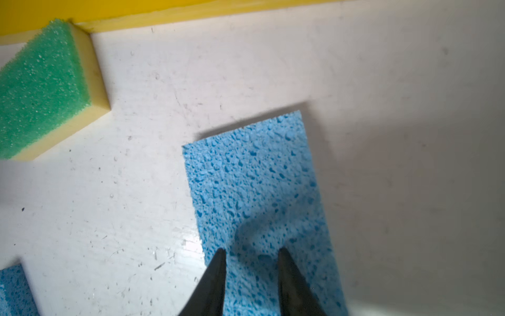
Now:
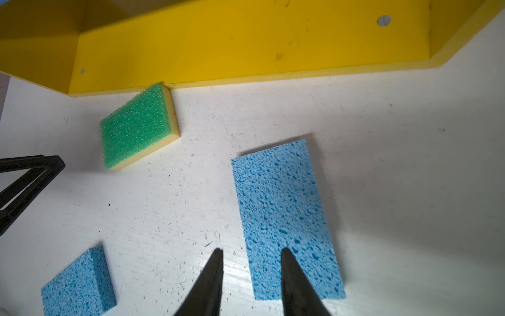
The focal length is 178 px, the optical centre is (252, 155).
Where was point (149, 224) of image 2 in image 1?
[78, 237]
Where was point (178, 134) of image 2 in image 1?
[106, 106]
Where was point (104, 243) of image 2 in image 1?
[23, 260]
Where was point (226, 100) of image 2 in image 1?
[175, 50]
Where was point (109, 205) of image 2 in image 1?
[23, 209]
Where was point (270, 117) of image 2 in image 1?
[243, 76]
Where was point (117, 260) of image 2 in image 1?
[41, 283]
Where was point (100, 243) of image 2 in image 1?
[18, 261]
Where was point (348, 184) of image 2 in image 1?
[365, 184]
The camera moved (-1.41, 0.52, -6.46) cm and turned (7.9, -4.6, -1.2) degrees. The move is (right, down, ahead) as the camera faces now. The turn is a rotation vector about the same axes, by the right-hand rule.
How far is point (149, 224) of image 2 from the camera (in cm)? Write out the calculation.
Same point in image 1: (78, 237)
Lens distortion: small, but non-square pixels can throw off triangulation
Estimated depth: about 22.4 cm
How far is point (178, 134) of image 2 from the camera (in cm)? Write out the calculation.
Same point in image 1: (106, 106)
Lens distortion: small
Corrected for the turn = (106, 106) rotated by (-7.9, 4.6, 1.2) degrees = (133, 131)
Parallax in x = 133 - 178 = -45 px
Pixels from centre = 133 - 252 = -119 px
Depth = (focal length * move right - pixels from centre * move ahead) / parallax = (178 * (-1.41) - (-119) * (-6.46)) / (-45) = (-250.98 - 768.74) / (-45) = -1019.72 / (-45) = 22.7 cm
